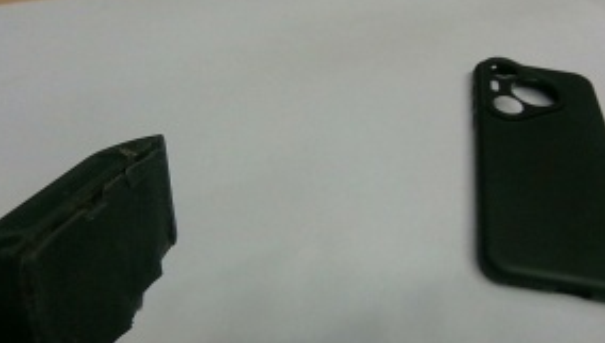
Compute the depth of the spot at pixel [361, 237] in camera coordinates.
8.4 in
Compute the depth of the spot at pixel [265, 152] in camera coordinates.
9.9 in
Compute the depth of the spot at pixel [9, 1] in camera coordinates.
15.7 in
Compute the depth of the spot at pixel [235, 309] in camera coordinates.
7.6 in
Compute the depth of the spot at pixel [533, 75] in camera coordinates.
11.0 in
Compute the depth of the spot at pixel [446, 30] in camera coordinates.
13.2 in
